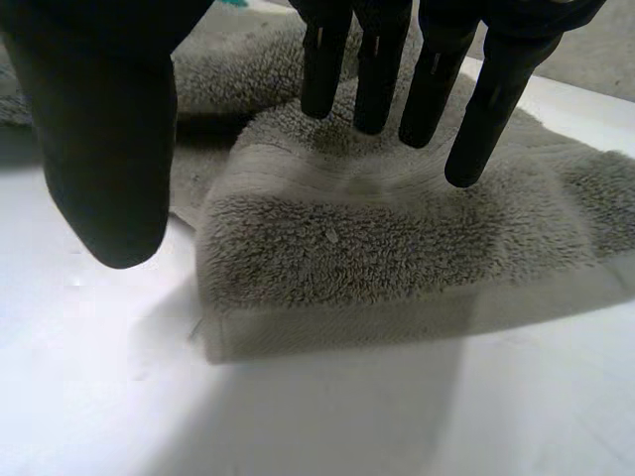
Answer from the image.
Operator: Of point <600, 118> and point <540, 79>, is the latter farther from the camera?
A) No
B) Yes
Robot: B) Yes
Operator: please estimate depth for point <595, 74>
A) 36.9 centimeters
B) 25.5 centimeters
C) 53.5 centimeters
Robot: C) 53.5 centimeters
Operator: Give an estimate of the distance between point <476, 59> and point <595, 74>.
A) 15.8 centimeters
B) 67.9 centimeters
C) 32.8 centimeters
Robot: A) 15.8 centimeters
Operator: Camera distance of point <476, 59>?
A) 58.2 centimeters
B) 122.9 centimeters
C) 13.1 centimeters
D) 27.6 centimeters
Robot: A) 58.2 centimeters
